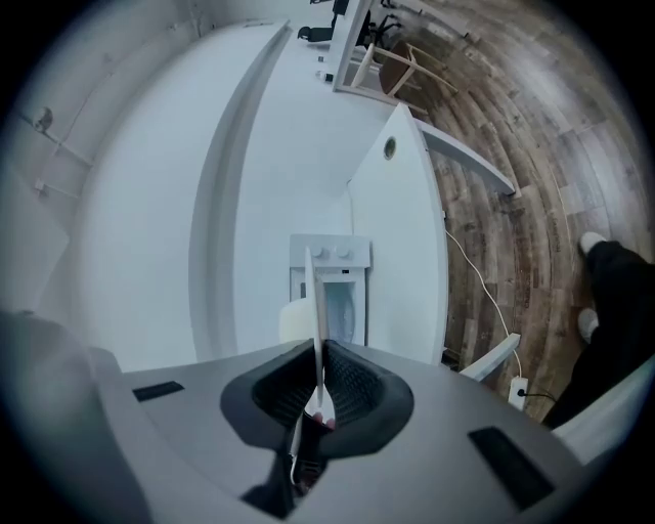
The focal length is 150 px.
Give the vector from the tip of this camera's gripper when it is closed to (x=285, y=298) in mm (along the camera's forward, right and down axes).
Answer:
(650, -205, 132)

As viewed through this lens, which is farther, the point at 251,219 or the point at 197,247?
the point at 251,219

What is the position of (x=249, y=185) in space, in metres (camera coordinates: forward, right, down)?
(0.750, -0.428, -0.419)

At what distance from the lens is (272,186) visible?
2.532 feet

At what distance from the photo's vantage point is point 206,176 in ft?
2.00

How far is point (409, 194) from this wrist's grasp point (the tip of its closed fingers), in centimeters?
33.3

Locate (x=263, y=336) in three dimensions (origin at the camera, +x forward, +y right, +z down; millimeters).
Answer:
(725, -329, 387)

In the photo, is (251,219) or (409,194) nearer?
(409,194)

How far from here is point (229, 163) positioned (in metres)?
0.73

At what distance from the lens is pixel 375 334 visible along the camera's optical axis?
439mm

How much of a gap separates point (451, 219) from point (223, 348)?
158.7 cm

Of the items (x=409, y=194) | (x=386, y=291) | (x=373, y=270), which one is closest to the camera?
(x=409, y=194)

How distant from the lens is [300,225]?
0.79 meters

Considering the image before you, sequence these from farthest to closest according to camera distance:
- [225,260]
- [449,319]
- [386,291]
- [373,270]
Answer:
[449,319] > [225,260] > [373,270] > [386,291]

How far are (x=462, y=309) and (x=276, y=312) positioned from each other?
110.1 centimetres

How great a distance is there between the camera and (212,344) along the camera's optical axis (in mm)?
665

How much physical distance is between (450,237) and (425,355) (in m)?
0.95

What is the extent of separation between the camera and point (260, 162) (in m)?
0.77

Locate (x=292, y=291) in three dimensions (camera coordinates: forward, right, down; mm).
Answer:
(440, -101, 86)

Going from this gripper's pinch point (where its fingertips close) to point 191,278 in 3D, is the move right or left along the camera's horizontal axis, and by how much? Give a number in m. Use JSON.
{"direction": "left", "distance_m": 0.594}

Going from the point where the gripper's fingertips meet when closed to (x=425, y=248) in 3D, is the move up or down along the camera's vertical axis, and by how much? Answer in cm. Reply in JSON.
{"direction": "up", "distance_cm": 7.9}

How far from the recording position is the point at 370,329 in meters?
0.47

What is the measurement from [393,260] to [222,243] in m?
0.79

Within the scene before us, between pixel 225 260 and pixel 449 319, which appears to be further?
pixel 449 319

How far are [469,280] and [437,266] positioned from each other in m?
0.83

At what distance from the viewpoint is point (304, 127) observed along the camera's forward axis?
0.83 m

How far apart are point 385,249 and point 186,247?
2.583 ft
